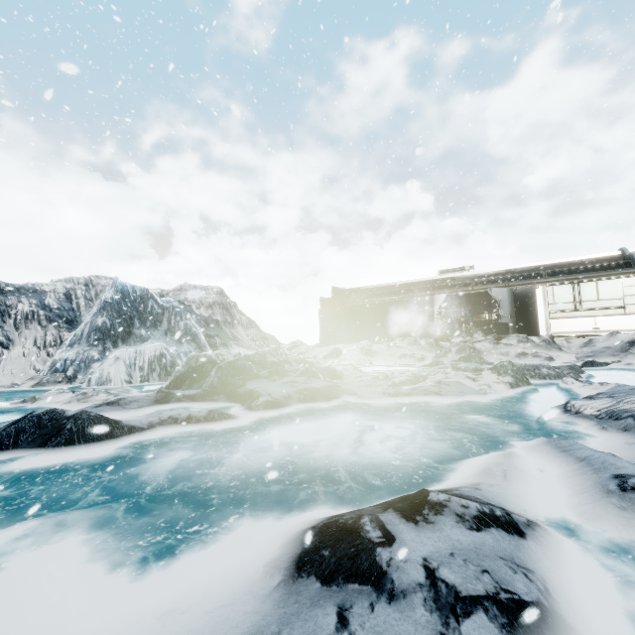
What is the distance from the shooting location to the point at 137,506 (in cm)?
293

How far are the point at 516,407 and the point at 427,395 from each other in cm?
161

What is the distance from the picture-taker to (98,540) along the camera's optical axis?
7.80ft

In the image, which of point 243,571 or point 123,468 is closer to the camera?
point 243,571

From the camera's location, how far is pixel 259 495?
3158mm

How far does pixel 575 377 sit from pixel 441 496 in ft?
28.7

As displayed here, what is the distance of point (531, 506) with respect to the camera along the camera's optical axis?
94.8 inches

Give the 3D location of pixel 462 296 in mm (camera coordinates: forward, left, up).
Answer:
(25344, -11603, 1703)

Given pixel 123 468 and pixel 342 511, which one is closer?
pixel 342 511

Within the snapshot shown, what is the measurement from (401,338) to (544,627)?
63.6 ft

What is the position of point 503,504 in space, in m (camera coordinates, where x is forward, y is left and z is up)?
(2.28, -1.34, -1.34)

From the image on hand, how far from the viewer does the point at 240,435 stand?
499 cm

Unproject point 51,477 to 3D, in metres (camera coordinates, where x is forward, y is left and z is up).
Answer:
(3.64, 3.05, -1.84)

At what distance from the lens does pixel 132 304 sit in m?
17.2

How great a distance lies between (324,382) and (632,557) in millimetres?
5775

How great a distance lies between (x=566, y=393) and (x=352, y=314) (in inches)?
644

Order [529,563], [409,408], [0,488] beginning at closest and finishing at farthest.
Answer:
[529,563] → [0,488] → [409,408]

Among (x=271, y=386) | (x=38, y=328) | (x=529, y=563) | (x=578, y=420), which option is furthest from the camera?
(x=38, y=328)

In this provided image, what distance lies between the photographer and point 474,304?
1014 inches

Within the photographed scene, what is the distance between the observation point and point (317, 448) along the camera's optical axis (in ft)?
14.9

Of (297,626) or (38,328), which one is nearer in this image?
(297,626)

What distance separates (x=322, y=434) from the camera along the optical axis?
5254 millimetres

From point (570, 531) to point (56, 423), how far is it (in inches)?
225
